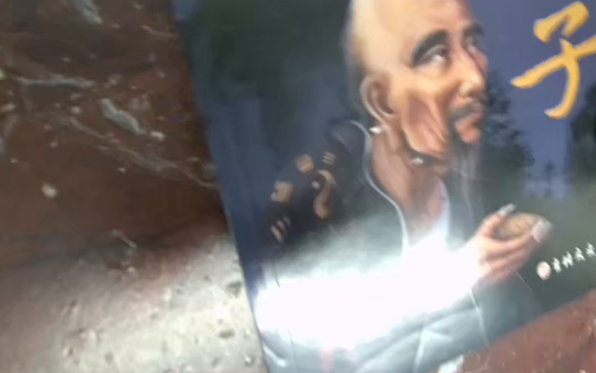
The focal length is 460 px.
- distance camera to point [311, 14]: 11.8cm
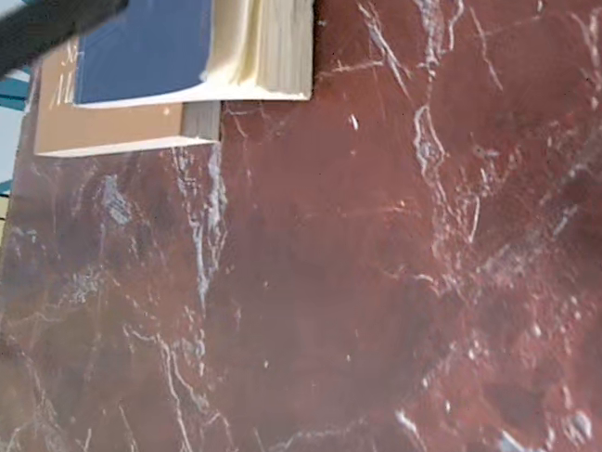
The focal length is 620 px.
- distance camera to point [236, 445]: 23.3cm
